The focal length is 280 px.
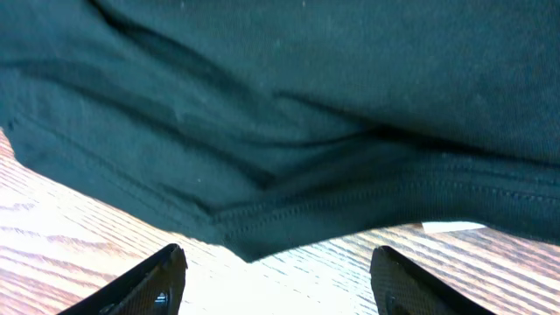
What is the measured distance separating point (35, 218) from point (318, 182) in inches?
8.10

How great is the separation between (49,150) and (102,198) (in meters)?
0.045

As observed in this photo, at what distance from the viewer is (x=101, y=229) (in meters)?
0.184

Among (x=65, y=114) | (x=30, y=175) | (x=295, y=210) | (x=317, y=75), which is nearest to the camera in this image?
(x=317, y=75)

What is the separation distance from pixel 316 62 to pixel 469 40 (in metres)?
0.053

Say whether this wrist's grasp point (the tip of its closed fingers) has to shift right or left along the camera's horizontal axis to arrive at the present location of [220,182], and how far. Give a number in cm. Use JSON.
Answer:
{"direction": "left", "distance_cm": 2.9}

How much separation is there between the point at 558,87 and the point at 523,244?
0.221ft

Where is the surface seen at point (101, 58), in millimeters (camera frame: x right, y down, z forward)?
(-104, -58, 166)

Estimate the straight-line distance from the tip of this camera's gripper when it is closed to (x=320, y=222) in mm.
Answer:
46

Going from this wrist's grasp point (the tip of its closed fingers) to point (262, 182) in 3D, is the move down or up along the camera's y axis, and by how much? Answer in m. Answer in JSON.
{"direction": "up", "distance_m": 0.022}

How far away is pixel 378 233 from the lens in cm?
13.7

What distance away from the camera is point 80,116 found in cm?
15.9

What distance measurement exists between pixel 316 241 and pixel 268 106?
0.227 ft

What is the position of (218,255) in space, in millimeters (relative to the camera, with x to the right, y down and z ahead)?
(-33, 56, 160)

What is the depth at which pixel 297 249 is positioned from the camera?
148 millimetres

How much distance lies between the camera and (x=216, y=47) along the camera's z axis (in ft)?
0.414

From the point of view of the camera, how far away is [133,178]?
15.5 centimetres

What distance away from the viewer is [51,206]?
197 mm

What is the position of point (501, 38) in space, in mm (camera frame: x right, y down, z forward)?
(75, -40, 95)

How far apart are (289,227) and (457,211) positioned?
0.073 meters

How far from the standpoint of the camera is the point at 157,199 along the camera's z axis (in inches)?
6.00

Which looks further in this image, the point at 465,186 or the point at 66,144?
the point at 66,144

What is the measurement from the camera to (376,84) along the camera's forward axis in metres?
0.107

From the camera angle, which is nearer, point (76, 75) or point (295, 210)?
point (295, 210)

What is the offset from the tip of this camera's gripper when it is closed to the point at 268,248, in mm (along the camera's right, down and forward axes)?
(-4, 11, 46)

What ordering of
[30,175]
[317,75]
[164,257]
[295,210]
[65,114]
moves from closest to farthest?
[164,257] < [317,75] < [295,210] < [65,114] < [30,175]

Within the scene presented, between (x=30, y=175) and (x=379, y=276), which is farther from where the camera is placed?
(x=30, y=175)
